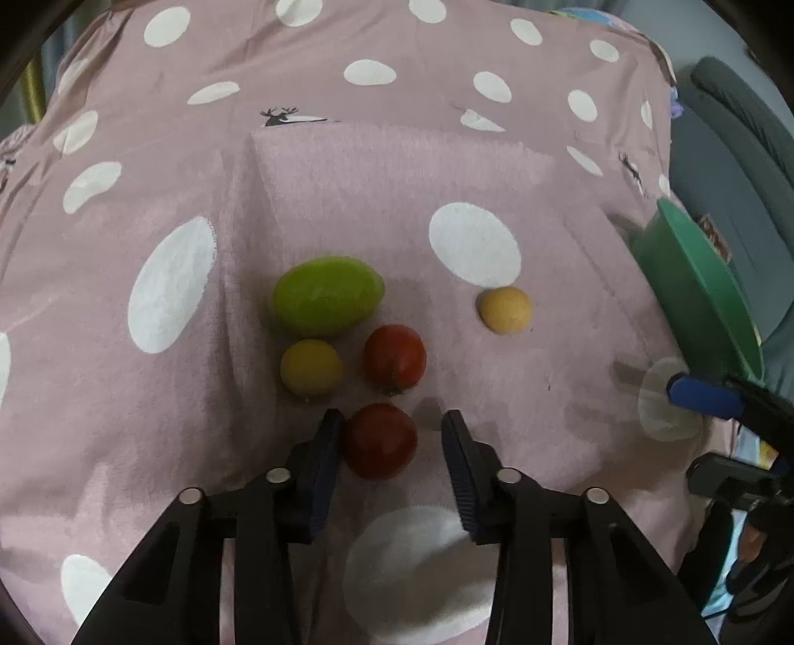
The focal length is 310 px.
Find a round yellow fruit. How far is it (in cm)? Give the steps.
Pixel: (312, 370)
Opposite edges: (280, 374), (341, 361)
Size in pixels = √((341 - 280)² + (374 - 361)²) = 62 px
Actual size ≈ 2.4 cm
Depth = focal length · actual size / size in pixels = 310 · 2.4 / 62 = 12.0 cm
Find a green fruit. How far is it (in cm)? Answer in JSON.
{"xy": [321, 296], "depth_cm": 11.6}
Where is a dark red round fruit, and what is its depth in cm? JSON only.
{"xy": [378, 437], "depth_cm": 10.5}
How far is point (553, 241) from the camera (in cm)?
20.1
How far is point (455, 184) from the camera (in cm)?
20.4
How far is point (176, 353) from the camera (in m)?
0.10
